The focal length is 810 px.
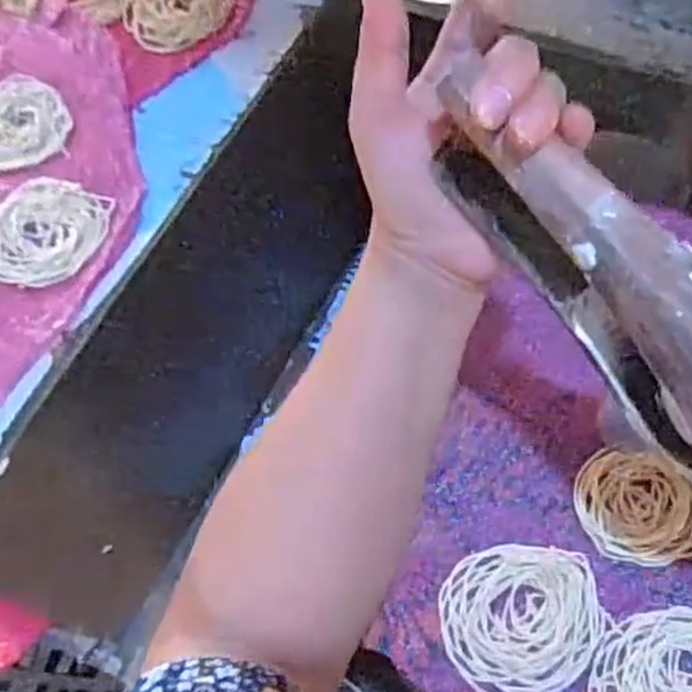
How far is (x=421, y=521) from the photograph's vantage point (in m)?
0.43

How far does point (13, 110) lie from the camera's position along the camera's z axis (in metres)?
0.58

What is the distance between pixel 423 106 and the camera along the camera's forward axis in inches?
12.97

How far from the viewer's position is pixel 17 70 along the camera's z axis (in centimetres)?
59.6

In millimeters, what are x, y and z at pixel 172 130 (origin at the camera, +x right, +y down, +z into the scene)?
(-105, -136, 567)

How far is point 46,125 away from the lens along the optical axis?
56.9cm

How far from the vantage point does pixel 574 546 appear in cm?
41.2

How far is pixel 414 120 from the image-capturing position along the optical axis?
331 mm

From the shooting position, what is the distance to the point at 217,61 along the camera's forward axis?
597mm

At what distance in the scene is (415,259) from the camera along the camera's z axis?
34.9 cm

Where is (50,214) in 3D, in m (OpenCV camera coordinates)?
(-0.172, -0.076, 0.536)

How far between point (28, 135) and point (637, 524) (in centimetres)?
44.8

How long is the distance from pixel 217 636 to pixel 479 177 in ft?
0.69

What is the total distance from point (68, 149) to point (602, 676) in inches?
17.83

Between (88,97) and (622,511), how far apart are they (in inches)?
16.99

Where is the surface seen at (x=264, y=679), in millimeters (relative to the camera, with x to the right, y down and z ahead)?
(-28, 124, 294)

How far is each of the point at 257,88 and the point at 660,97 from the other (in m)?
0.33
